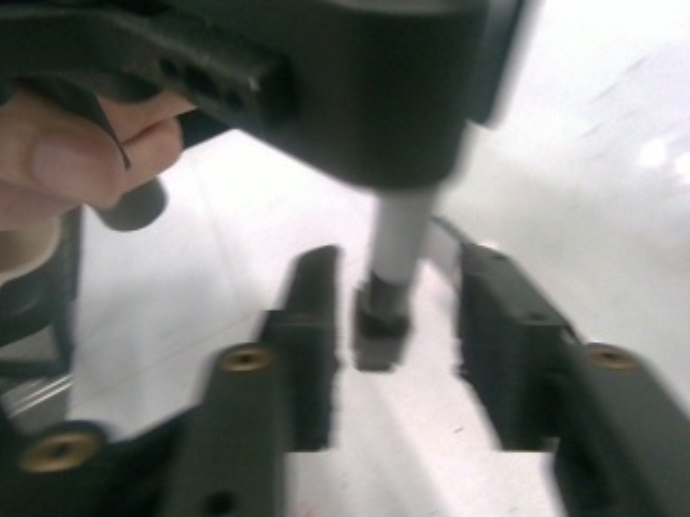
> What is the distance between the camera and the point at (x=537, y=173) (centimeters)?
~19.1 cm
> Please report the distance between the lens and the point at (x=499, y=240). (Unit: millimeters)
~199 mm
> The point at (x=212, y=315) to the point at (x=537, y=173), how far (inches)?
~7.6 in
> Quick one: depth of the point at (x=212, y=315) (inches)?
~10.9 in
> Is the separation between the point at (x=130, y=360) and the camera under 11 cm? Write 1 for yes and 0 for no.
0
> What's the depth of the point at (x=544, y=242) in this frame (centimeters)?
~18.1 cm
